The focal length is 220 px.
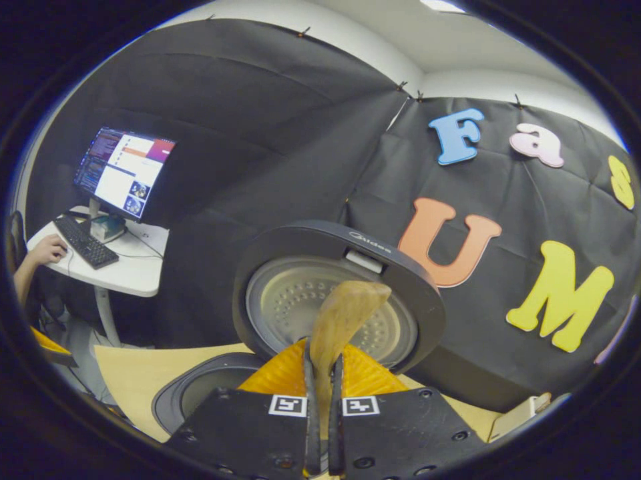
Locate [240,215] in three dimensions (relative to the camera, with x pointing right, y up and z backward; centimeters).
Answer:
(-33.8, 12.7, -88.5)

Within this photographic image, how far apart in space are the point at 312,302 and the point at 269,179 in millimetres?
796

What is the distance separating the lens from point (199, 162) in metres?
0.85

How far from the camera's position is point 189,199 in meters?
0.86

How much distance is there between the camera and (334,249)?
0.451ft

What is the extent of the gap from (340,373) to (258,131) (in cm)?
105.2

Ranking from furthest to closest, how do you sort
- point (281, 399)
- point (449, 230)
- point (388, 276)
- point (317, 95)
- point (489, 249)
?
1. point (317, 95)
2. point (449, 230)
3. point (489, 249)
4. point (388, 276)
5. point (281, 399)

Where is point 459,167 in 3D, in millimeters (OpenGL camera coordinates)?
(552, 347, -709)

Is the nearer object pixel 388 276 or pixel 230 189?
pixel 388 276

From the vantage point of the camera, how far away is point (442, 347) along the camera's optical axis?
52.6cm

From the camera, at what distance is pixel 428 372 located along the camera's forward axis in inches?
20.46

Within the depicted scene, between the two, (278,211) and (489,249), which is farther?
(278,211)

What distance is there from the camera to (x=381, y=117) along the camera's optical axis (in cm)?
97.3

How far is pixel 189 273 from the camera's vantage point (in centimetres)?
88.4

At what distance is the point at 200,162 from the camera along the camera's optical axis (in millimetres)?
855

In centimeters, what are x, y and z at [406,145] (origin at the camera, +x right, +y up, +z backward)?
(40.9, 52.7, -91.8)

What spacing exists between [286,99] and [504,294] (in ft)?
4.03

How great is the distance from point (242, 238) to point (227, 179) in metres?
0.32

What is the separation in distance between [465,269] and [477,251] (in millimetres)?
81

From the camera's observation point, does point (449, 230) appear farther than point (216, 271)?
No

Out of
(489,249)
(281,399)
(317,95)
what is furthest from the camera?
(317,95)

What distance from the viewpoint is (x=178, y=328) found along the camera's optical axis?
0.85 meters

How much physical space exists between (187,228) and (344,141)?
2.773ft
